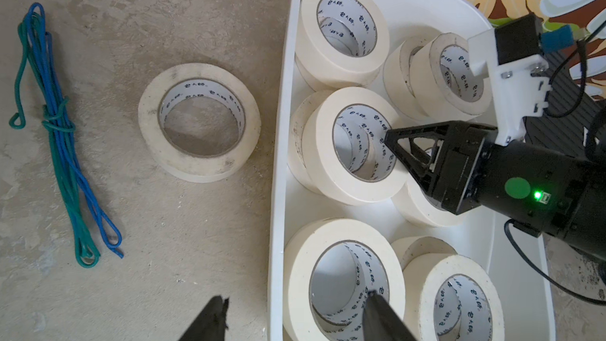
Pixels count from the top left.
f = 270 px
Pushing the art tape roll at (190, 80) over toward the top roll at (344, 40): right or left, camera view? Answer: right
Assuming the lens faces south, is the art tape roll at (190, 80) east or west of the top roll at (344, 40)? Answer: east
